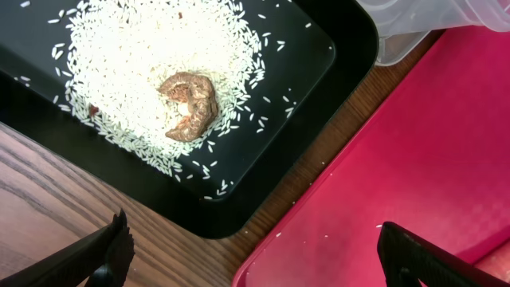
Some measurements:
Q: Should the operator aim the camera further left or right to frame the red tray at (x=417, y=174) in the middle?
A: right
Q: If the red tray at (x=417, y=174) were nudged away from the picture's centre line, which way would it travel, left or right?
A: right
